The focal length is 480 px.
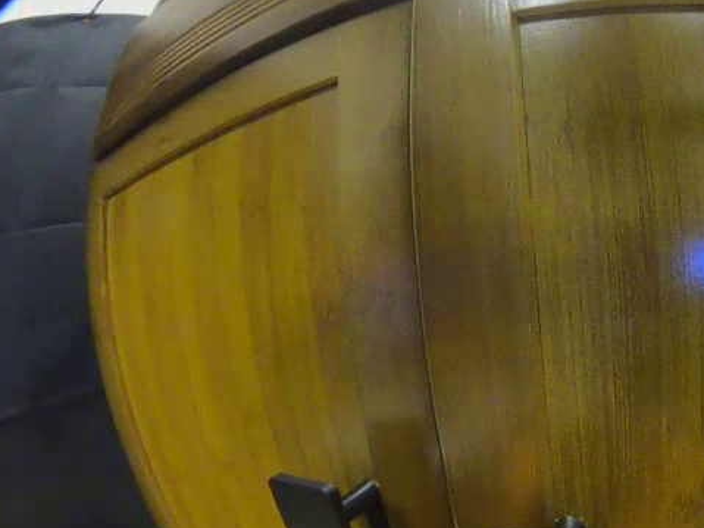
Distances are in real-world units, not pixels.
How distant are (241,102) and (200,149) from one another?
0.114 ft

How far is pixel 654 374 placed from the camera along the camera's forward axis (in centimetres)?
10.0

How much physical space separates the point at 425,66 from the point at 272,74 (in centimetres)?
8.0

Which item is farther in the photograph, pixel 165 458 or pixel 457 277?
pixel 165 458

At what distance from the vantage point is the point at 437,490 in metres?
0.141

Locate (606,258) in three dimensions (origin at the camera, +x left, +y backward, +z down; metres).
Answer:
(-0.065, -0.108, -0.003)

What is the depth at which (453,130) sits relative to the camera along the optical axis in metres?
0.132

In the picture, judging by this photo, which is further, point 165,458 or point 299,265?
point 165,458

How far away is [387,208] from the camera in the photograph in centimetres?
14.6

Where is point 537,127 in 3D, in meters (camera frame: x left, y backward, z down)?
(-0.047, -0.119, -0.045)

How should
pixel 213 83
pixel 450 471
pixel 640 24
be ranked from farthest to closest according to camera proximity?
pixel 213 83 > pixel 450 471 > pixel 640 24

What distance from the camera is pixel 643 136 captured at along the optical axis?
10.1cm

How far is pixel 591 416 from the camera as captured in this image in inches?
4.38

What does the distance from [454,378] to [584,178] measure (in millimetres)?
75

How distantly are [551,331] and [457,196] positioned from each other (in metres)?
0.051

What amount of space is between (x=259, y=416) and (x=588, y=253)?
0.159 meters

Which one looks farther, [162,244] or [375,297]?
[162,244]

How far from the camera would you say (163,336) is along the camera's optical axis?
0.825 ft

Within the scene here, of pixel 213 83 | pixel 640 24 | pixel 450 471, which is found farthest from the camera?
pixel 213 83

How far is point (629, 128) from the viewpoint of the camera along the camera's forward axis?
0.340ft

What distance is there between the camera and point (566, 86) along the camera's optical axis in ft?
0.373

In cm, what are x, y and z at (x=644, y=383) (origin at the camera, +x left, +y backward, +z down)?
(-7.6, -10.2, 3.5)

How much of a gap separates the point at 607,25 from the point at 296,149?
0.116 meters
